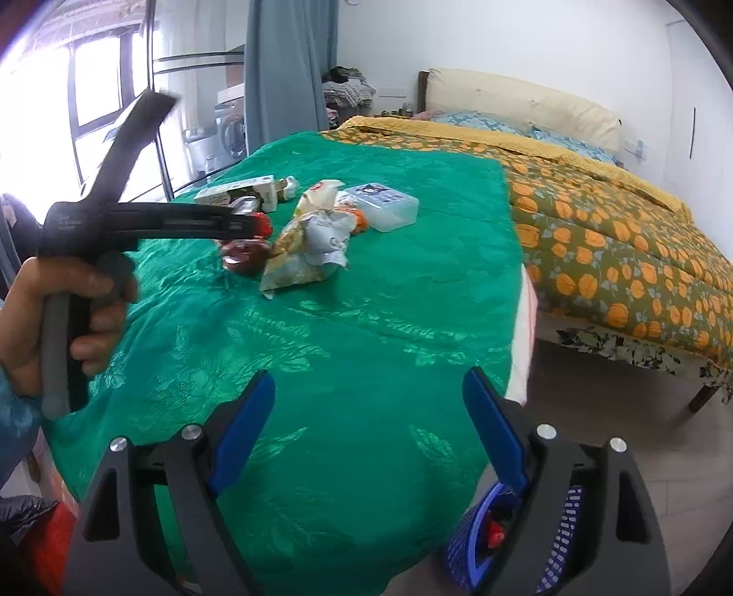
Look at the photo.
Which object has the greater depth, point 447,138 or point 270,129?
point 270,129
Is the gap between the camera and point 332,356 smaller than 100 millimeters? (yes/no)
No.
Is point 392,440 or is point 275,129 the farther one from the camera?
point 275,129
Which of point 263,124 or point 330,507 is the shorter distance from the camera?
point 330,507
